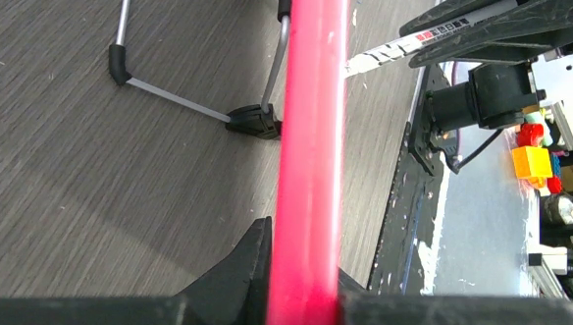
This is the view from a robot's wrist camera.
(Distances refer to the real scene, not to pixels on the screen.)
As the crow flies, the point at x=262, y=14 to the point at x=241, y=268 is 34 cm.
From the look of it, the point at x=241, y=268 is 10 cm from the camera.
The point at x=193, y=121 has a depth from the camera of 32 cm.
